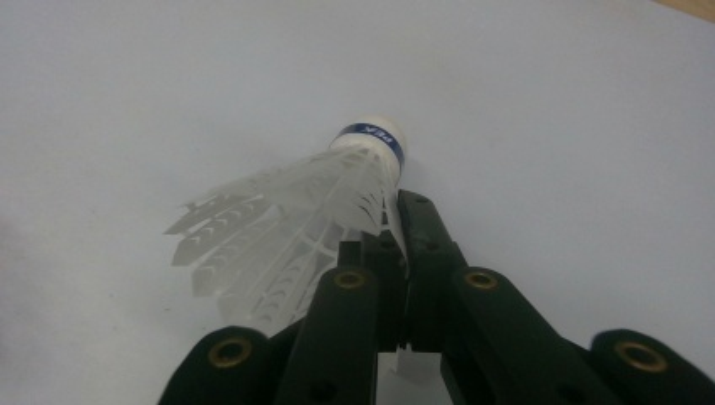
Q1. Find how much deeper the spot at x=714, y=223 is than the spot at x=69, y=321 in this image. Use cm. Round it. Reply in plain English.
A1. That's about 5 cm.

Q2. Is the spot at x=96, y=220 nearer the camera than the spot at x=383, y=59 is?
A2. Yes

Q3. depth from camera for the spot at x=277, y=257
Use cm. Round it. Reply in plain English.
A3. Approximately 10 cm.

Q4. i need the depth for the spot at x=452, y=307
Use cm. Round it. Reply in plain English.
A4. Its depth is about 7 cm.

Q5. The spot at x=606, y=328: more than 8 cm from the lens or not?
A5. Yes

